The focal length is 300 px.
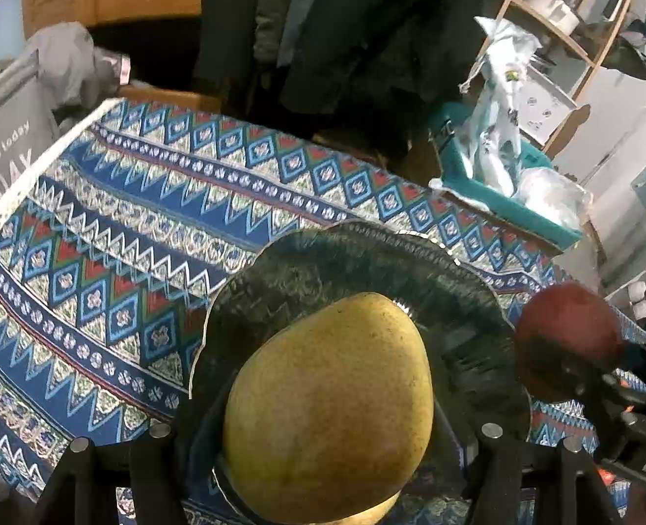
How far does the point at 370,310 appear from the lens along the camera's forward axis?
89mm

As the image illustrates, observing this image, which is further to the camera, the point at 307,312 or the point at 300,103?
the point at 300,103

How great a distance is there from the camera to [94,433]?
0.137 m

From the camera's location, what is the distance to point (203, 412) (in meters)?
0.076

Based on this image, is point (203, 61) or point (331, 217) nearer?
point (331, 217)

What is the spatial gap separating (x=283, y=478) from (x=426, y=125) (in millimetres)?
609

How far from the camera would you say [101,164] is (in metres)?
0.248

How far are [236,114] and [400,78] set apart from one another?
41.0 cm

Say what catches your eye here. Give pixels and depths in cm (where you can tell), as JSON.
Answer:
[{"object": "dark glass plate", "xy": [355, 274]}, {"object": "red apple", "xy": [567, 333], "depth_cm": 9.8}, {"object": "yellow-green pear", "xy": [331, 411], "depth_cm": 6.9}]

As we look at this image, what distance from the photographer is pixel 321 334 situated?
0.083 metres

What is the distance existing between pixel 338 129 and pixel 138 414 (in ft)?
2.551

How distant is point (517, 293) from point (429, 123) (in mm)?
400

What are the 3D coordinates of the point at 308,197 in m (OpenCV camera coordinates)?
(-0.014, -0.064, 0.291)

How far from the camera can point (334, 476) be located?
0.065 meters

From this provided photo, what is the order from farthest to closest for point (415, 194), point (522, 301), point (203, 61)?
point (203, 61)
point (415, 194)
point (522, 301)

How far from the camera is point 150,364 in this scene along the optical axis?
0.183m

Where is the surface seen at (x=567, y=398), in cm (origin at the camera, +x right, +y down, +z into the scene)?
(11.4, 5.9, 9.5)

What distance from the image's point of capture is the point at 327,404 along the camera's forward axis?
0.070m
